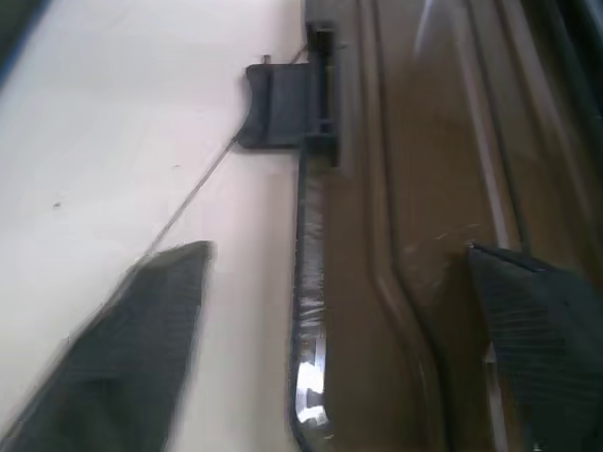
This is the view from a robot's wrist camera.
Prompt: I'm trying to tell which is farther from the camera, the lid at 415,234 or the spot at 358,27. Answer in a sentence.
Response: As for the lid at 415,234 and the spot at 358,27, the farther away is the spot at 358,27.

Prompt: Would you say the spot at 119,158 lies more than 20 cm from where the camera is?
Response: nope

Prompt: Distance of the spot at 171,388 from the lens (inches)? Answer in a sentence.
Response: The distance between the lens and the spot at 171,388 is 3.1 in.

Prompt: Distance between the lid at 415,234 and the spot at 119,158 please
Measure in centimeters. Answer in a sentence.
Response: The segment joining the lid at 415,234 and the spot at 119,158 has a length of 9.2 cm.

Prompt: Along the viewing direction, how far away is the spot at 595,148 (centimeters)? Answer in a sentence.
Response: From the viewpoint of this photo, the spot at 595,148 is 11.0 cm away.

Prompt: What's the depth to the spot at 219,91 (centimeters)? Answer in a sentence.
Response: From the viewpoint of this photo, the spot at 219,91 is 13.6 cm away.

